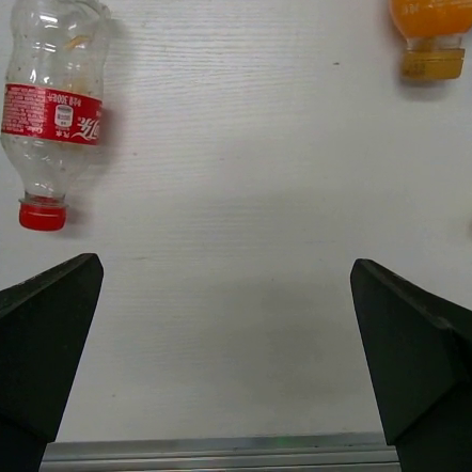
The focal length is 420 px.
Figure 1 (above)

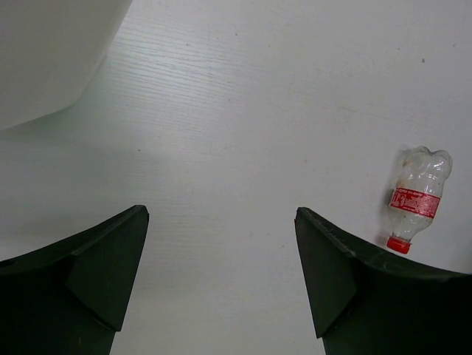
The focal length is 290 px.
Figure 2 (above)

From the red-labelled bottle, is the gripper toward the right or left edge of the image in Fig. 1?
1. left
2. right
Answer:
2
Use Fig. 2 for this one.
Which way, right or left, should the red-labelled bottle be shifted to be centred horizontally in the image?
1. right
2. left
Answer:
2
